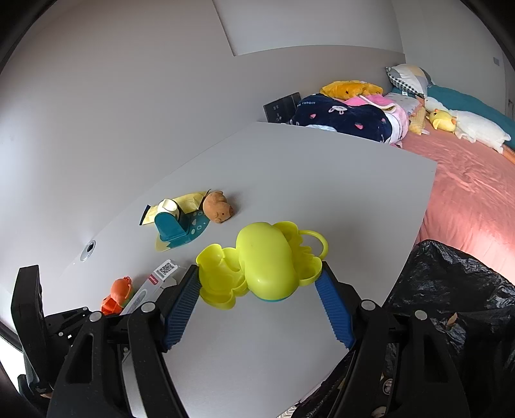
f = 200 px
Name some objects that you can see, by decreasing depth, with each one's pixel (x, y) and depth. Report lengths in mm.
1. navy blue blanket: [368, 121], 411 mm
2. brown plush keychain: [215, 206], 255 mm
3. orange plastic toy: [121, 291], 190 mm

